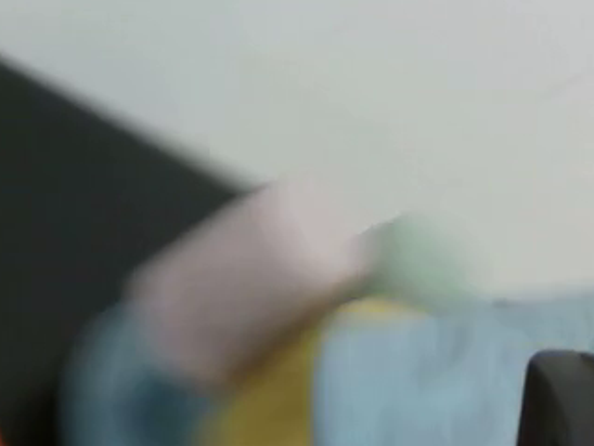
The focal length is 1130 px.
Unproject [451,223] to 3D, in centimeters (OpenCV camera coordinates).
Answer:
(11.4, 0.0, 85.3)

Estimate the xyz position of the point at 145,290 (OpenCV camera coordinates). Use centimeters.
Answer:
(-7.5, 3.4, 56.1)

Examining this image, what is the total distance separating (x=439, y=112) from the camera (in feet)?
2.559

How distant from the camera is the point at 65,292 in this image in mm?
662

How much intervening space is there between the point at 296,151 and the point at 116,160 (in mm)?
128

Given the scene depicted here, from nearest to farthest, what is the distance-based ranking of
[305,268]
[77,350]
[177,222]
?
[305,268] < [77,350] < [177,222]

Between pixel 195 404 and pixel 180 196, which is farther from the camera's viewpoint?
pixel 180 196

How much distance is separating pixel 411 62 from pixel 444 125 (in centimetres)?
6.0

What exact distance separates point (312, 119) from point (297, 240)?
27.1 cm

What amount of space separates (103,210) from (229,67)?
0.418 ft

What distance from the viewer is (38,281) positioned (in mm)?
652

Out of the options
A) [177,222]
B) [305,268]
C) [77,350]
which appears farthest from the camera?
[177,222]

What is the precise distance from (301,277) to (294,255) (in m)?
0.012

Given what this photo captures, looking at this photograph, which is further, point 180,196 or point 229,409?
point 180,196

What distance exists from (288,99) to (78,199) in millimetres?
159

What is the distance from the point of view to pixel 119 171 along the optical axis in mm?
779

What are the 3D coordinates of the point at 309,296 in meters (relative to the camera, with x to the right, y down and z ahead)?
(0.005, 0.033, 0.507)

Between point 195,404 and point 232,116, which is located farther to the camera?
point 232,116

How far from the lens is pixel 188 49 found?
0.737m

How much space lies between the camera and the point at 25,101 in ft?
2.472

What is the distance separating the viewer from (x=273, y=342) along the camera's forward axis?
51.7 cm

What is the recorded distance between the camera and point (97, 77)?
0.750m

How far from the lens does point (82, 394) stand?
608 mm
